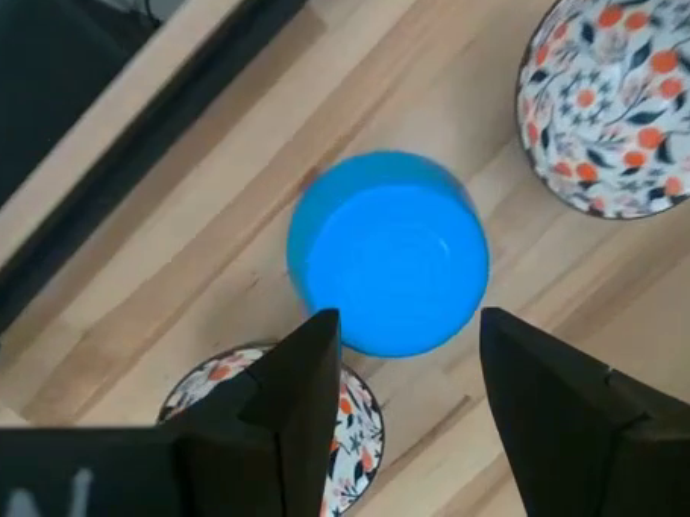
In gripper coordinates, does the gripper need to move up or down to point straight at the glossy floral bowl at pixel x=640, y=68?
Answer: It's up.
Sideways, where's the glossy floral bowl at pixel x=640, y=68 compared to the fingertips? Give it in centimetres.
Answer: 13.1 cm right.
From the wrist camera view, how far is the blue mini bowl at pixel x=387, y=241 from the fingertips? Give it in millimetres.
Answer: I estimate 134 mm.
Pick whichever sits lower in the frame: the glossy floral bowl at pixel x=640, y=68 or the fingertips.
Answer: In the frame, the fingertips appear lower than the glossy floral bowl at pixel x=640, y=68.
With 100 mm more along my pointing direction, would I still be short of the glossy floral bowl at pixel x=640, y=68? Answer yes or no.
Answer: yes
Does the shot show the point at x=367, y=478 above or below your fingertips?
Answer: The point at x=367, y=478 appears below the fingertips in the shot.
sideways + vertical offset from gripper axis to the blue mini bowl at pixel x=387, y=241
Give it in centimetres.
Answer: Go 0.2 cm left and 2.4 cm down.
